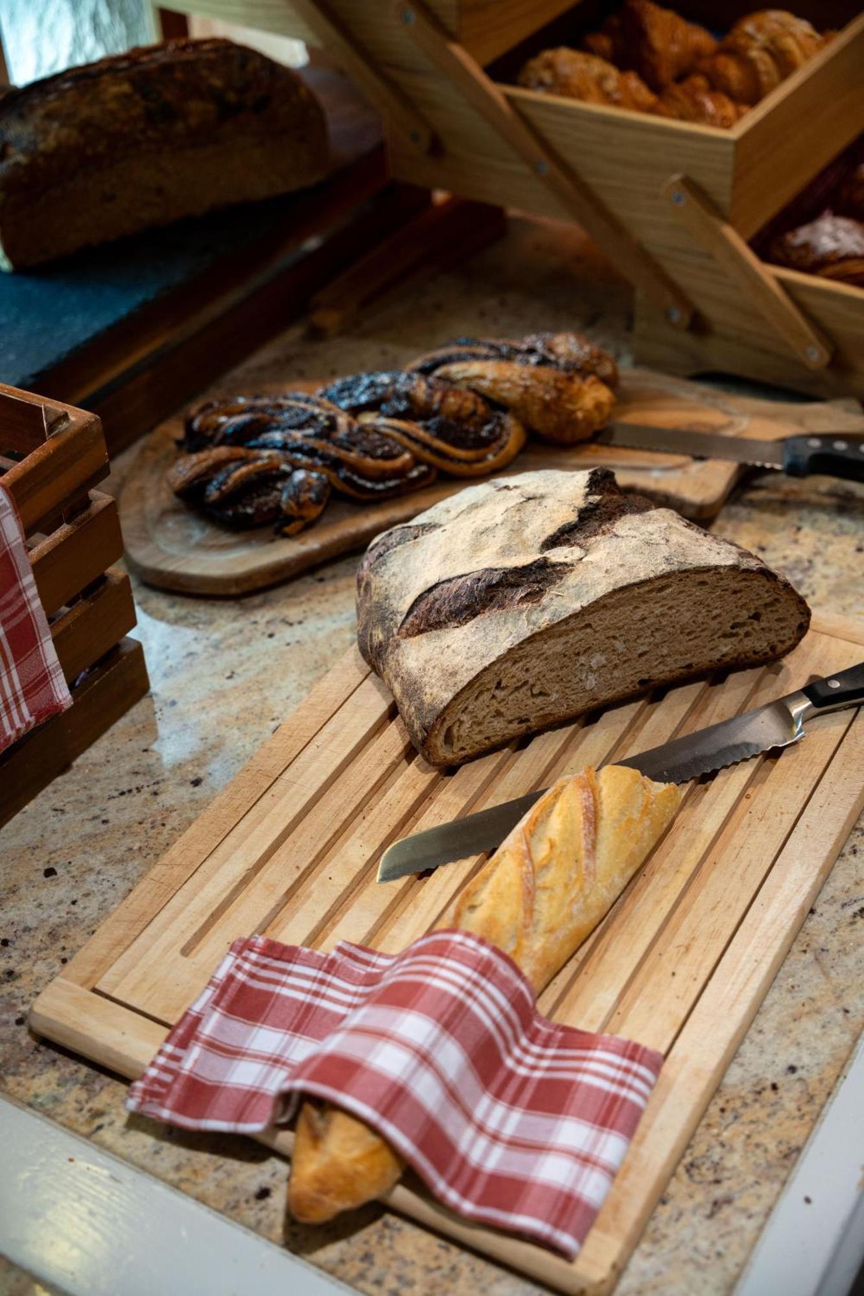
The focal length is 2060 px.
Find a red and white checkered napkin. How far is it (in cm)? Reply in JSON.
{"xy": [417, 1070], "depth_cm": 96.1}
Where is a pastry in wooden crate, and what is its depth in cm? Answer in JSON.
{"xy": [585, 79], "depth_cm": 143.8}
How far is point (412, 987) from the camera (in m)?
0.990
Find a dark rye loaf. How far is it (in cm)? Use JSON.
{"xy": [555, 608], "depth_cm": 112.6}
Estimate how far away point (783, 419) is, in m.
1.397
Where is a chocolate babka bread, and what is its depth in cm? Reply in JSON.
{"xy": [389, 426], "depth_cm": 132.4}
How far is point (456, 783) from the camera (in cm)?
114.6
